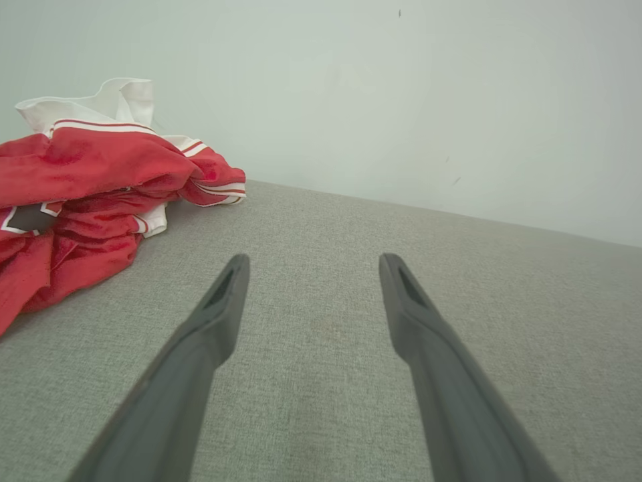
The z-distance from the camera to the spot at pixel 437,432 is 6.6 centimeters.
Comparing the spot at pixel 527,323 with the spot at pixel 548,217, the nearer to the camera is the spot at pixel 527,323.
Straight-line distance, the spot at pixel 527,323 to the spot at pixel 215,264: 27.3 centimeters.
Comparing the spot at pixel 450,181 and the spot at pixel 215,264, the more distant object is the spot at pixel 450,181.
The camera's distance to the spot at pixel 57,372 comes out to 18.5 centimeters.
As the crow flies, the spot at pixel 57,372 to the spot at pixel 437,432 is 22.3 centimeters.
